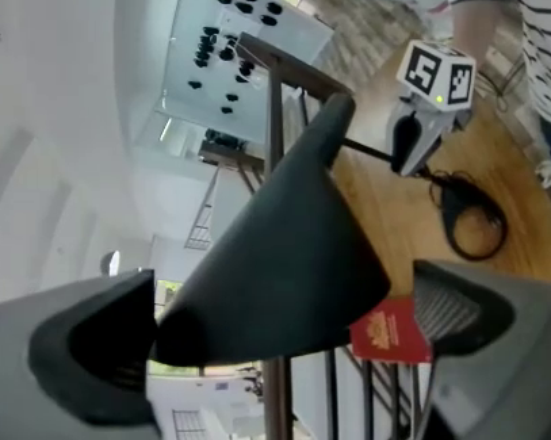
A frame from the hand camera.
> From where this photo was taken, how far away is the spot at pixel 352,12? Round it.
64 inches
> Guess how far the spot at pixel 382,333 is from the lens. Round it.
20 inches
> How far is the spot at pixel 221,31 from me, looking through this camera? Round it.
79 inches
